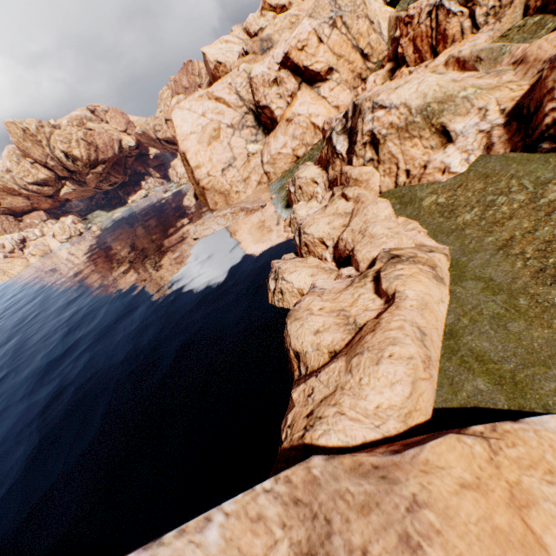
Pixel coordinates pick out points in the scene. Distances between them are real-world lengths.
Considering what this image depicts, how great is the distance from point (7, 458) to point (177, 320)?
614 inches

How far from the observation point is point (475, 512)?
5.43 m

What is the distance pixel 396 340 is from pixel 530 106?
18480 millimetres

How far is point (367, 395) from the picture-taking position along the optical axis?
8273 mm

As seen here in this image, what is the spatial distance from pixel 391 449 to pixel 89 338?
117 feet

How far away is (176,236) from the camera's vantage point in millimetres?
52344

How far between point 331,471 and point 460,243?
14598 mm

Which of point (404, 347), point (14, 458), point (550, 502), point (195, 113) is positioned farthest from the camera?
point (195, 113)

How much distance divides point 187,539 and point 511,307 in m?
13.9

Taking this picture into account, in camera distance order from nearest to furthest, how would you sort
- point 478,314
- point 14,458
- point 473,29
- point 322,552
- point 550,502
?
point 322,552, point 550,502, point 478,314, point 14,458, point 473,29

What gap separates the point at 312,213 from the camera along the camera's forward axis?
2888 centimetres

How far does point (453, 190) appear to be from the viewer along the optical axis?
61.9 feet

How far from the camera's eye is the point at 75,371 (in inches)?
1078

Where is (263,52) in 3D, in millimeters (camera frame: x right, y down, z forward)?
(-3023, -47541, 58625)

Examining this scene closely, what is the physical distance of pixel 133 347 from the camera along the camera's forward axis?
26.2m

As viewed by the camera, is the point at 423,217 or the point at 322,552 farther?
the point at 423,217

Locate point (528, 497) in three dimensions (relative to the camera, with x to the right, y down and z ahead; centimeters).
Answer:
(523, 457, 580)

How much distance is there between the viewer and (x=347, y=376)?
9.26m

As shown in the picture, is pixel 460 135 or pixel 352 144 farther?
pixel 352 144

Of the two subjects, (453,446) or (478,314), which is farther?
(478,314)

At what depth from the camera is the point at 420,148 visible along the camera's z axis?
22.0 m

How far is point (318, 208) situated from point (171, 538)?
87.9 ft

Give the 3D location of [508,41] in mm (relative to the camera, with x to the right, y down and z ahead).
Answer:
(23335, -23950, 28125)
